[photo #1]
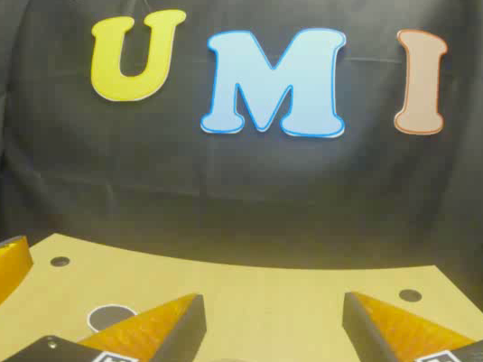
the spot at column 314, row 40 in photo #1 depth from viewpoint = 65.5 centimeters.
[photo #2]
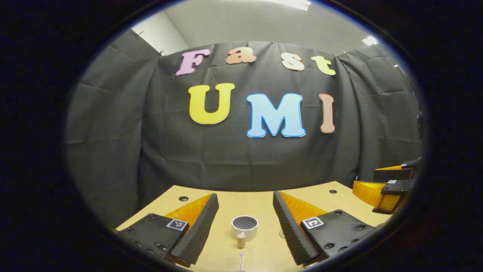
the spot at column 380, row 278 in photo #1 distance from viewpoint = 60.0 centimeters.
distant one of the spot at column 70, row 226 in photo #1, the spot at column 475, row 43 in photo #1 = The spot at column 70, row 226 in photo #1.
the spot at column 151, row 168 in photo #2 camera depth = 78.3 centimeters.
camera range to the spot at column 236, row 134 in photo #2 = 75.3 centimeters.
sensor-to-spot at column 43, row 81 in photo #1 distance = 78.9 centimeters.
